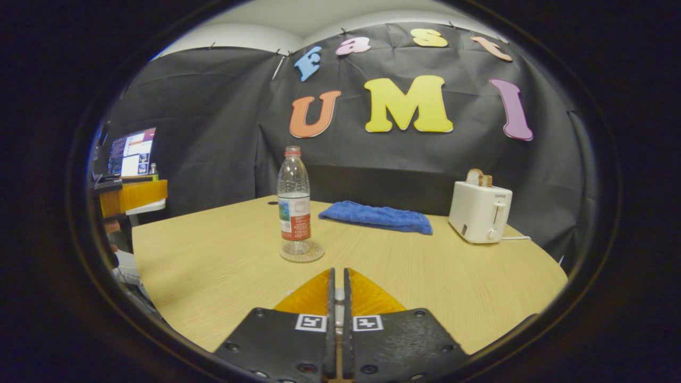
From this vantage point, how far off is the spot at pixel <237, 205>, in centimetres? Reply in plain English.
The camera sees the spot at pixel <237, 205> at a depth of 68.0 cm.
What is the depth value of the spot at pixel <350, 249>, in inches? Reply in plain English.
In camera coordinates, the spot at pixel <350, 249> has a depth of 13.9 in.
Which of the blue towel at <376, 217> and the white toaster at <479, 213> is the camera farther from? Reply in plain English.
Between the white toaster at <479, 213> and the blue towel at <376, 217>, the one that lies farther from the camera is the blue towel.
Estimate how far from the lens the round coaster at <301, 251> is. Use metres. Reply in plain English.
The round coaster at <301, 251> is at a depth of 0.315 m.
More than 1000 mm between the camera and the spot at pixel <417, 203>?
no
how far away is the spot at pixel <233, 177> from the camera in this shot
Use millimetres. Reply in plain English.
Along the camera's viewing axis, the spot at pixel <233, 177> is 844 mm out.
